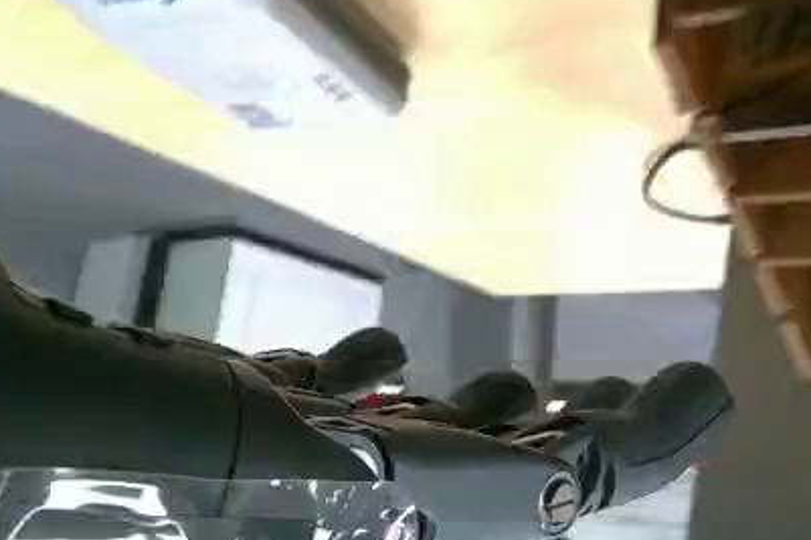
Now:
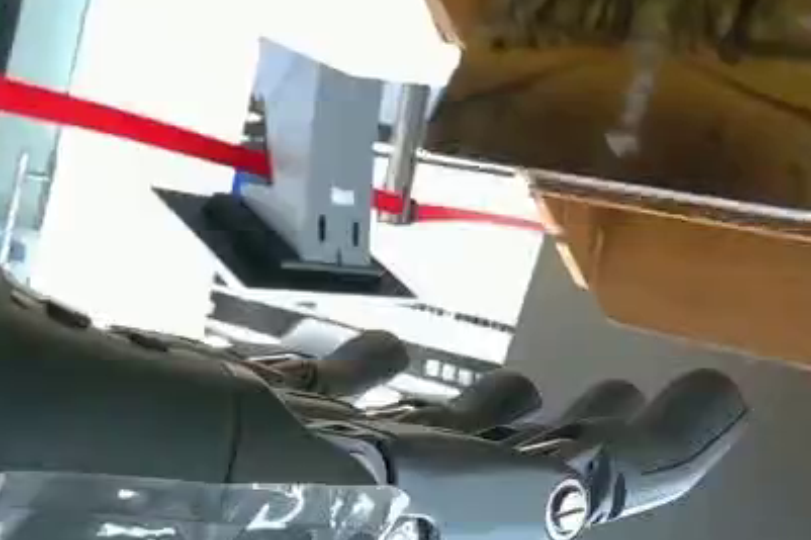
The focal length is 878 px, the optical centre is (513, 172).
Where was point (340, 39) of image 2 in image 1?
[495, 246]
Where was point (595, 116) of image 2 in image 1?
out of view
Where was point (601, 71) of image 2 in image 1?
out of view
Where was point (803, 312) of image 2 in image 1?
out of view
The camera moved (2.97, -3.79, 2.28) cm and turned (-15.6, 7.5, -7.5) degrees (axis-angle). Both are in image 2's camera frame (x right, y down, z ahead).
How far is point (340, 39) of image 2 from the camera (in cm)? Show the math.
Match in image 1: (495, 246)
Lens distortion: small
Without the rotation = (495, 246) rotated by (15.6, -7.5, 7.5) degrees = (384, -6)
Shift in y = -6 - 39 = -45 px
Pixels from centre = -6 - 172 = -178 px
Depth = (focal length × move down - pixels from centre × move ahead) / shift = (878 × (-3.79) - (-178) × 2.28) / (-45) = (-3327.62 - (-405.84)) / (-45) = -2921.78 / (-45) = 64.9 cm
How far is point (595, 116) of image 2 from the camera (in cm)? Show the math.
Match in image 1: out of view, so can't triangulate
Estimated depth ≈ 11.3 cm
